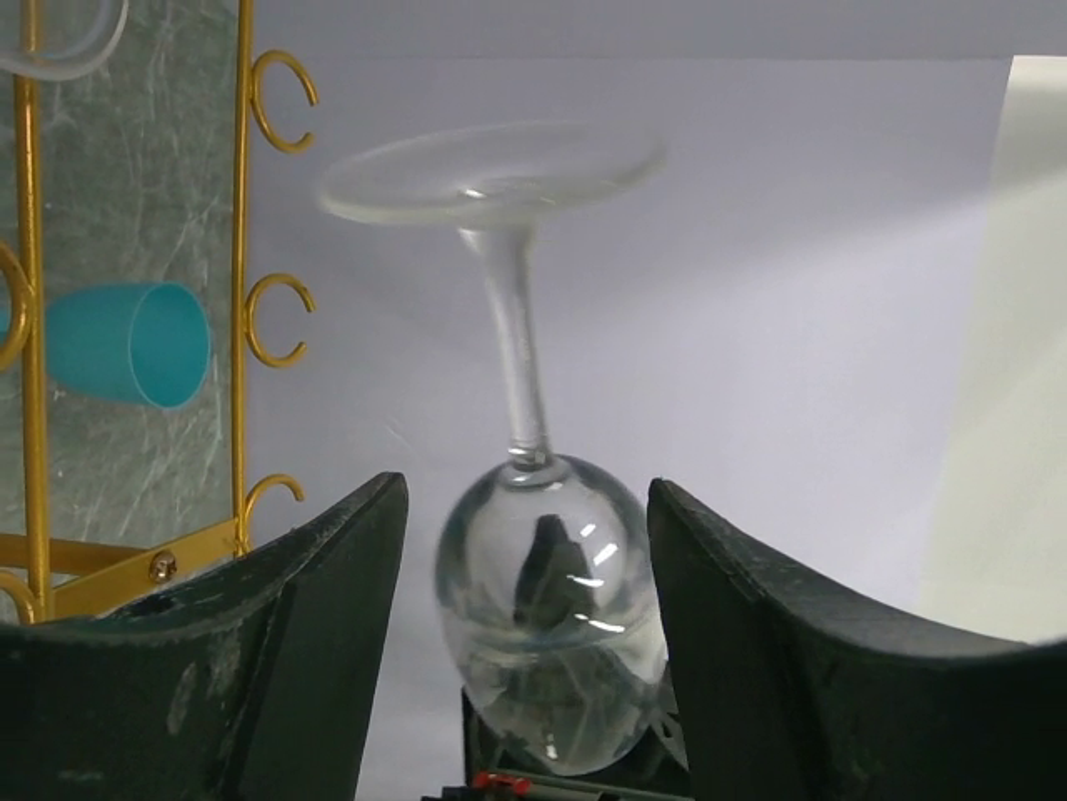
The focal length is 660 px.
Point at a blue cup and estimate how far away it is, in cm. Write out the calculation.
Location: (127, 342)
Endpoints: (128, 284), (128, 401)
Apparent size = 401 - 284 = 117 px
Actual size ≈ 7.5 cm
Distance from the camera = focal length × actual size / apparent size = 660 × 7.5 / 117 = 42.3 cm
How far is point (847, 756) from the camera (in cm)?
6.1
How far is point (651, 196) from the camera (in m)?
0.759
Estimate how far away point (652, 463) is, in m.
0.788
